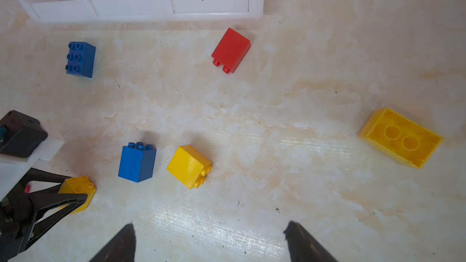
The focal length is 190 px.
To list the small red lego seen at column 233, row 46 ahead of the yellow brick seen at column 392, row 133 when naming things across the image from one edge to the other, which edge, left or right, do you begin at?
a. left
b. right
Answer: a
Suppose two grippers wait at opposite side edges of the image. Which one, right or left, has the longer reach to the yellow brick seen at column 392, row 133?
a. left
b. right
Answer: a
